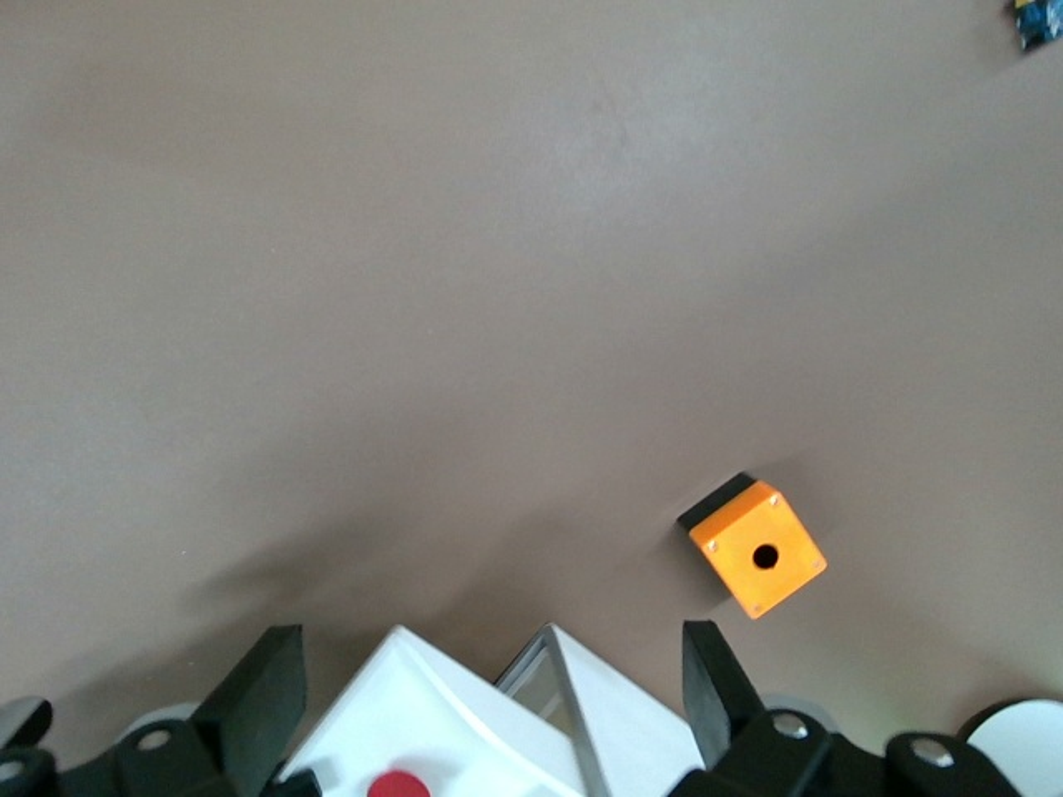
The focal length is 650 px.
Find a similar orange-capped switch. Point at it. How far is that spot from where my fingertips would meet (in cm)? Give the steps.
Where the fingertips would meet: at (492, 635), depth ≈ 16.4 cm
Similar orange-capped switch: at (743, 527), depth ≈ 48.5 cm
Ahead = object depth - fingertip depth = 48.5 - 16.4 = 32.1 cm
Right of the fingertips ≈ 16.8 cm
Down from the fingertips ≈ 3.6 cm
Straight-line distance = √(ahead² + right² + down²) = √(32.1² + 16.8² + 3.6²) = 36.4 cm
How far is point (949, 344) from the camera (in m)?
0.543
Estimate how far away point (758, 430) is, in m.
0.539
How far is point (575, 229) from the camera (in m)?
0.498
